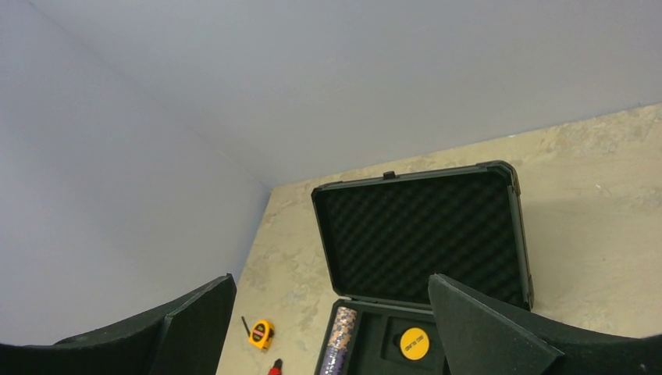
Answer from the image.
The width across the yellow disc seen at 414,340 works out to 4.8 cm.
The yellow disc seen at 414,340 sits 53.5 cm from the camera.
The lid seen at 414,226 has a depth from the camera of 52.9 cm.
